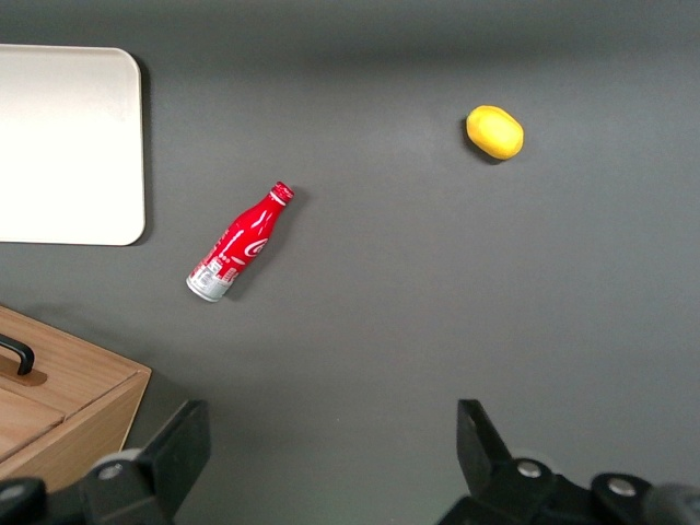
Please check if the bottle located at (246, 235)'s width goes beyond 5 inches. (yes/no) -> No.
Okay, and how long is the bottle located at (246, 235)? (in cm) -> 19.0 centimetres.
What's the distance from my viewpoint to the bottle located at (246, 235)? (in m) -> 0.555 metres.
